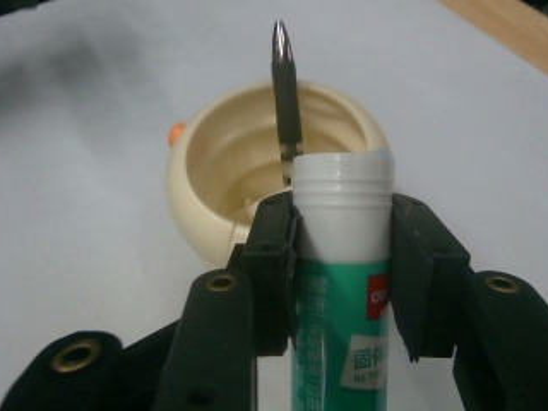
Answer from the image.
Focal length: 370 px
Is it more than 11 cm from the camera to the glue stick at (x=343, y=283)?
No
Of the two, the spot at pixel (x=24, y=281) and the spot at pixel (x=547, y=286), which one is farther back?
spot at pixel (x=24, y=281)
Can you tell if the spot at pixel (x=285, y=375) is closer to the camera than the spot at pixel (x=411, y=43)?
Yes
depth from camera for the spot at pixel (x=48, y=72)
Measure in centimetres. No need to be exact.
36
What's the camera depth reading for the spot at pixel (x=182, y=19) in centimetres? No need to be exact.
39
